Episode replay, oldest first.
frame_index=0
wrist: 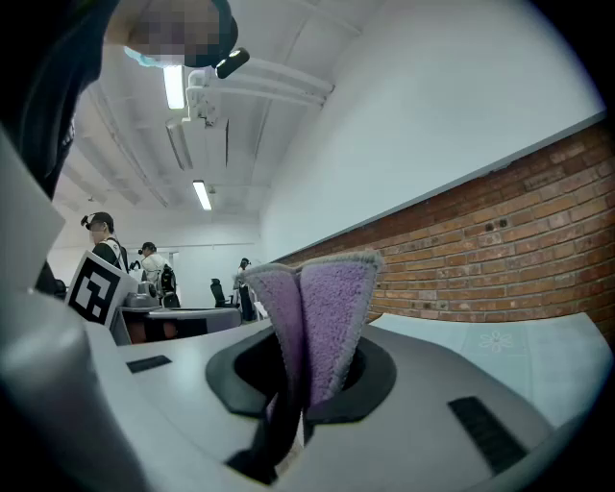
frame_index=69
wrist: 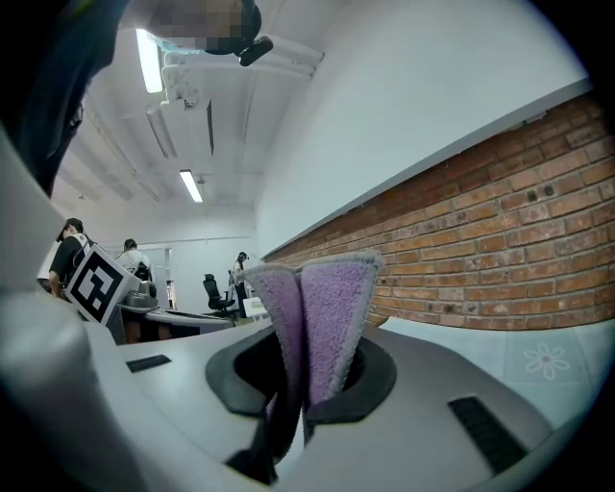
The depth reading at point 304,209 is 124.3cm.
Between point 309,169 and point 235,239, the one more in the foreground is point 309,169.
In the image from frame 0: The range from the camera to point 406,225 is 77.6cm.
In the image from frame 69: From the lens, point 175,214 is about 298.8cm away.
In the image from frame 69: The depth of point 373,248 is 79.7cm.
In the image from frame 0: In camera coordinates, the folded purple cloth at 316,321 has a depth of 7.5cm.
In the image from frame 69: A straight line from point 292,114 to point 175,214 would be 371.2cm long.
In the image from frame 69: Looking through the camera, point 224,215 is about 361.1cm away.
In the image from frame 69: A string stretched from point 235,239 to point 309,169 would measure 325.2cm.
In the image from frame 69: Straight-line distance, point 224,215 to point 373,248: 391.3cm.
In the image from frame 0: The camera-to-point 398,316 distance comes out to 79.6cm.
